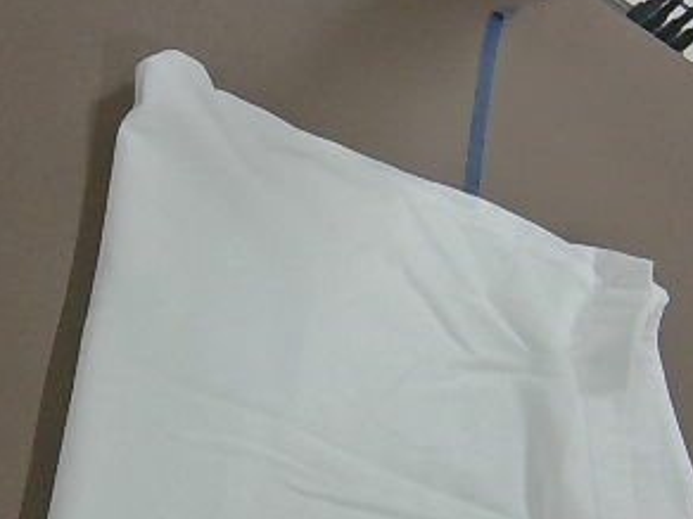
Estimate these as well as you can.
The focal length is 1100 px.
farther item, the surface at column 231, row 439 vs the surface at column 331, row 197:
the surface at column 331, row 197
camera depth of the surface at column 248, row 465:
17.4 inches
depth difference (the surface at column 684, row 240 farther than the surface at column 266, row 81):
6.4 inches
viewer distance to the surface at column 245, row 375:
17.9 inches
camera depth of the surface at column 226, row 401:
17.5 inches
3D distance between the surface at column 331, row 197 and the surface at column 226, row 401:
4.6 inches
